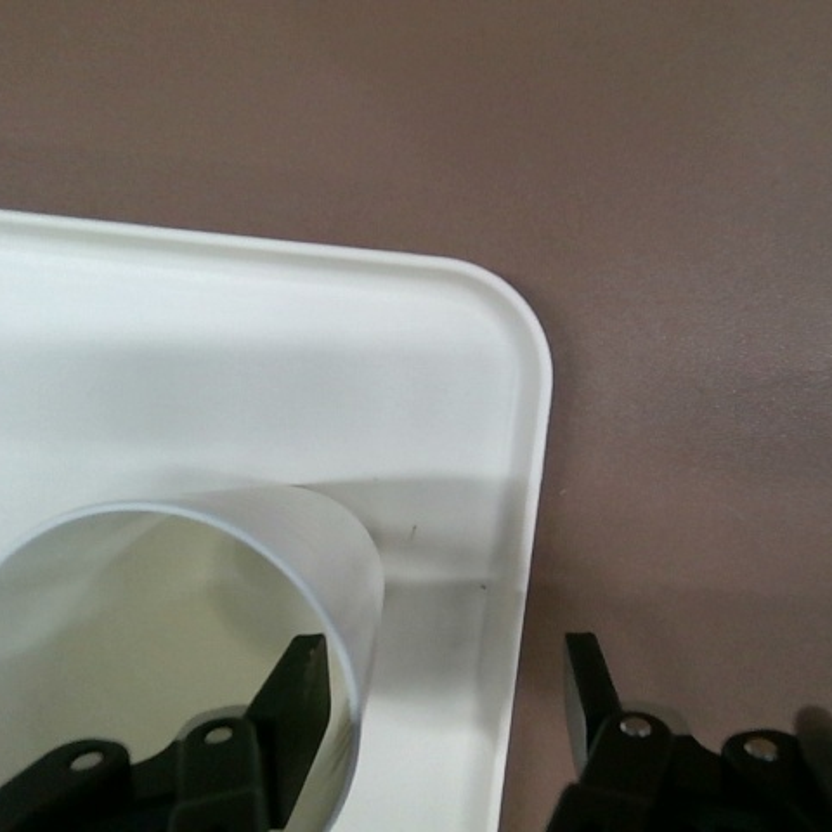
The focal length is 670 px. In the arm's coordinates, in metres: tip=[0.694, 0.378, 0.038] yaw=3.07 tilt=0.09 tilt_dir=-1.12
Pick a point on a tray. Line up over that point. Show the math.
Tray: at (115, 363)
Where the gripper would land: (455, 614)
Offset right in the image: about -0.100 m
Offset up in the image: about 0.076 m
Image right, in the arm's axes = (cos(yaw), sin(yaw)) = (cos(3.07), sin(3.07)) = (-0.997, 0.072)
Image up, in the arm's axes = (-sin(yaw), cos(yaw)) = (-0.072, -0.997)
Move = offset right * image right + offset up * image up = -0.100 * (-0.997, 0.072) + 0.076 * (-0.072, -0.997) = (0.094, -0.083) m
Target = tip + move = (0.694, 0.378) + (0.094, -0.083) = (0.788, 0.295) m
Distance to move = sqrt(0.094^2 + (-0.083)^2) = 0.125 m
Lined up to begin with (within 0.02 m)? 0.125 >= 0.02, so no
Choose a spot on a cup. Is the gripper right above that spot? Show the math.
Cup: at (139, 616)
Where the gripper would land: (455, 614)
Offset right in the image: about -0.079 m
Offset up in the image: about 0.009 m
Image right, in the arm's axes = (cos(yaw), sin(yaw)) = (cos(3.07), sin(3.07)) = (-0.997, 0.072)
Image up, in the arm's axes = (-sin(yaw), cos(yaw)) = (-0.072, -0.997)
Move = offset right * image right + offset up * image up = -0.079 * (-0.997, 0.072) + 0.009 * (-0.072, -0.997) = (0.078, -0.015) m
Target = tip + move = (0.694, 0.378) + (0.078, -0.015) = (0.772, 0.363) m
Distance to move = sqrt(0.078^2 + (-0.015)^2) = 0.079 m
Lined up (within 0.02 m)? 0.079 >= 0.02, so no
